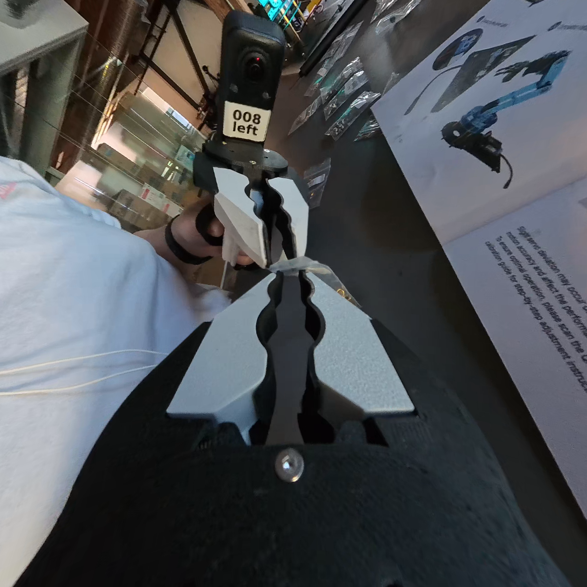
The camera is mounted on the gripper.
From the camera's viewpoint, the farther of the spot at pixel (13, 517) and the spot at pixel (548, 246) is the spot at pixel (13, 517).
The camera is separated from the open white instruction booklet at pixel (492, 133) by 13.2 cm.
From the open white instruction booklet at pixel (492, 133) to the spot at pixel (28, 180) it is 35.7 cm.
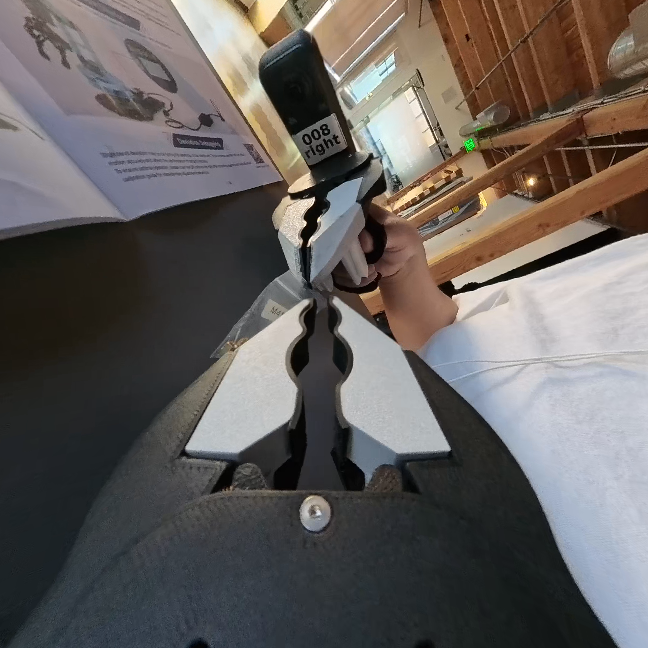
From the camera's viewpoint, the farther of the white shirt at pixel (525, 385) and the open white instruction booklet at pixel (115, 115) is the white shirt.
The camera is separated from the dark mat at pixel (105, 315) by 11.0 cm.
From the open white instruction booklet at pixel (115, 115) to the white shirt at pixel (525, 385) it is 30.8 cm.
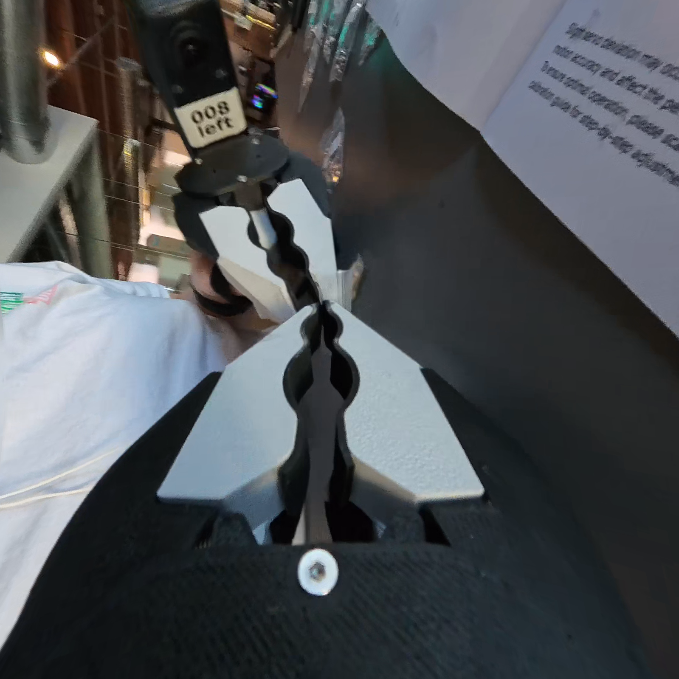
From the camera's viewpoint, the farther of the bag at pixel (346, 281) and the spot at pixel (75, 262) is the spot at pixel (75, 262).
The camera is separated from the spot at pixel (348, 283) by 18.2 cm.
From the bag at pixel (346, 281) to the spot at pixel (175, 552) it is 14.0 cm.
